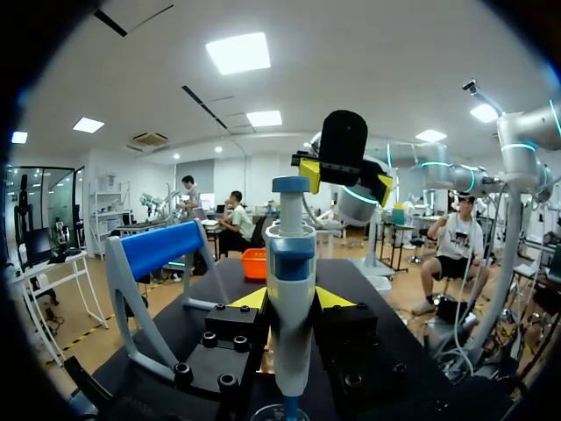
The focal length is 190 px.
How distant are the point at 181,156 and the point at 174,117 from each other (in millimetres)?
2526

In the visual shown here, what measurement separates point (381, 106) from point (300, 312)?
11.071ft

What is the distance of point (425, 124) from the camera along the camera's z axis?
8.686 feet

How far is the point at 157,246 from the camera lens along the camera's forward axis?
277 millimetres

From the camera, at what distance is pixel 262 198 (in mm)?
5546

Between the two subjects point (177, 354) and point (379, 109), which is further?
point (379, 109)

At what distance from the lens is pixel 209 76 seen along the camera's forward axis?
1.610 metres

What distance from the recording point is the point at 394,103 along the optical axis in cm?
218.3

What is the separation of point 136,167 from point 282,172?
441.1 centimetres

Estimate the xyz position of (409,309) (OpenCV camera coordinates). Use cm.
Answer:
(125.1, 93.5, 148.6)

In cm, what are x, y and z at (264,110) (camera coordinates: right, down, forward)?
(-44.1, -188.7, 279.1)

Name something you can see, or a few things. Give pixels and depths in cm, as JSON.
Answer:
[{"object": "pipette stand", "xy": [162, 250], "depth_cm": 28.8}]

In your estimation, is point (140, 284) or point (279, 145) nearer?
point (140, 284)

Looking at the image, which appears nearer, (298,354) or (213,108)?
(298,354)

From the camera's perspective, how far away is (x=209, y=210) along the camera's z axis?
18.017 feet

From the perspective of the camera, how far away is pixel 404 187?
5.427 metres

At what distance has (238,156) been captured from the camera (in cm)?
550.7

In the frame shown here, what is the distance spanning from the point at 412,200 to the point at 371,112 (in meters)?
3.625
